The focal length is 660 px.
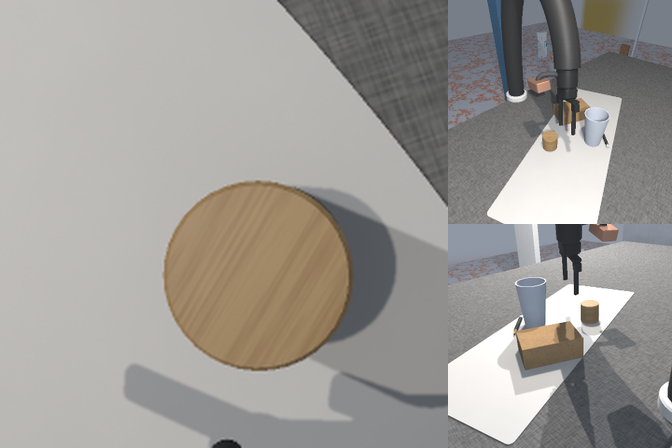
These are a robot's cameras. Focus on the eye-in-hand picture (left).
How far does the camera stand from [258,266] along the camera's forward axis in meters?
0.16

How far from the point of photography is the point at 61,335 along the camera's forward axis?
8.49 inches

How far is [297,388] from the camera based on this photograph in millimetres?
205

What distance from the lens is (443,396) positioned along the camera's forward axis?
0.20m

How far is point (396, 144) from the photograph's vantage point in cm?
19.7

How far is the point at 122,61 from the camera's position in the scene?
208mm

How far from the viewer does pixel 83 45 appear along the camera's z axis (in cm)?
21.0

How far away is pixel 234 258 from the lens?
158 millimetres

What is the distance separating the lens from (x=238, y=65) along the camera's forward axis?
203mm
